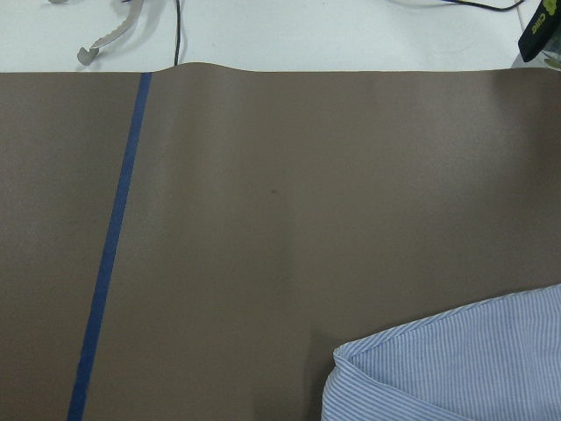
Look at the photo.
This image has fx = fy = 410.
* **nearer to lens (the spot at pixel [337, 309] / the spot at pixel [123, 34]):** The spot at pixel [337, 309]
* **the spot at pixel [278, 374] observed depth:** 0.264 m
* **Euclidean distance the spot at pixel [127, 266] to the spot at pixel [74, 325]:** 0.053 m
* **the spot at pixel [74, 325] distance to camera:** 0.282 m
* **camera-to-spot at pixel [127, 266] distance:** 0.297 m
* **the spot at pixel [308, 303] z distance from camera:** 0.281 m
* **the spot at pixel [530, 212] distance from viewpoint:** 0.299 m
